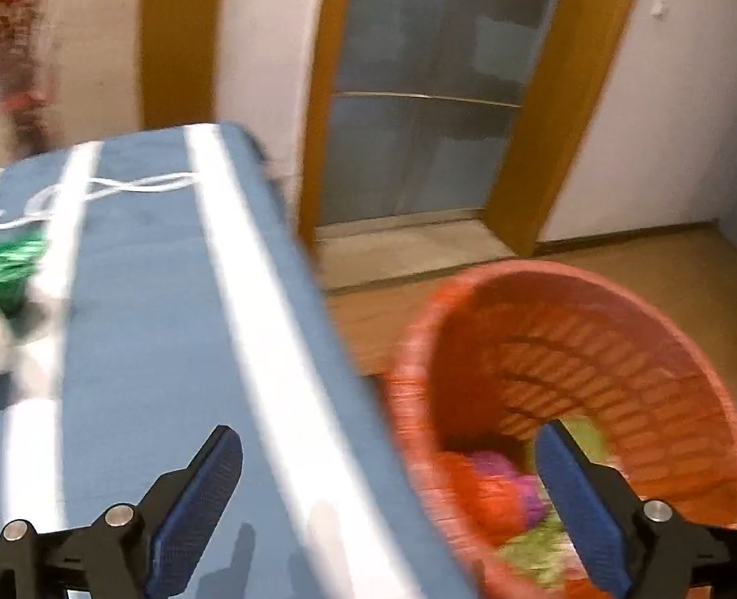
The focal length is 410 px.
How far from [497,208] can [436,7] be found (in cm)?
91.1

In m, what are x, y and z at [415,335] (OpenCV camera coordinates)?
(0.027, 0.021, 0.236)

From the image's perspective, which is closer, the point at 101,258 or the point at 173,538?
the point at 173,538

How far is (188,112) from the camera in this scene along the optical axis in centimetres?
73.2

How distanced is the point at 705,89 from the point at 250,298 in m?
2.417

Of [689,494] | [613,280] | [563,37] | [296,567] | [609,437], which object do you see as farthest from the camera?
[613,280]

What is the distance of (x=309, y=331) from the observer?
0.714 ft

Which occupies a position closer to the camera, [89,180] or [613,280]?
[89,180]

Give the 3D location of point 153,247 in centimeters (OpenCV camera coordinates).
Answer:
(-14.3, -3.5, 24.7)

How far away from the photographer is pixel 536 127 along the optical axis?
1.399 metres

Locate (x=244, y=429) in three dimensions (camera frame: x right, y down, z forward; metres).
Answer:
(-0.055, 0.056, 0.169)

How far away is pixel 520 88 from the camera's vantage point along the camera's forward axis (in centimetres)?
139.8

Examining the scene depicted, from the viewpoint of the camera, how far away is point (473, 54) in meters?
1.225

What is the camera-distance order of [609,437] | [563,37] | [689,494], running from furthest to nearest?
[563,37] → [609,437] → [689,494]

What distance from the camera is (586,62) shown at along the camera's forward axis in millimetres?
1117

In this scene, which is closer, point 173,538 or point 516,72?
point 173,538

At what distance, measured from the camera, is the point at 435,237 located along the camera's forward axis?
1.671 metres

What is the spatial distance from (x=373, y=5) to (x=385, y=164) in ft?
1.919

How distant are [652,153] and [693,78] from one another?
19.01 inches

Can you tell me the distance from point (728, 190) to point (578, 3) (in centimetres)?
269.3

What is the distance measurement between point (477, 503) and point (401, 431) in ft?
0.536

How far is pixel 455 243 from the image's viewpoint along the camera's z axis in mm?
1670

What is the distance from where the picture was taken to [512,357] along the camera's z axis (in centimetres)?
36.4
